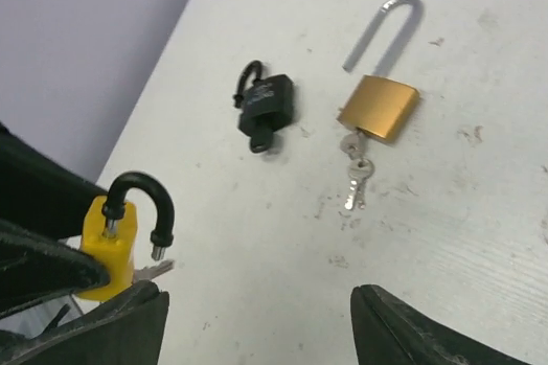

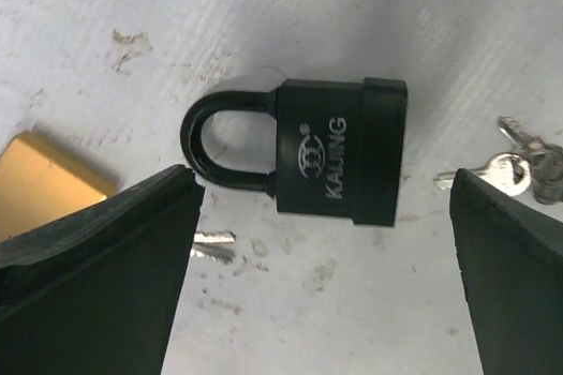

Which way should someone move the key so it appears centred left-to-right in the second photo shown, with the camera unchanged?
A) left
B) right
A) left
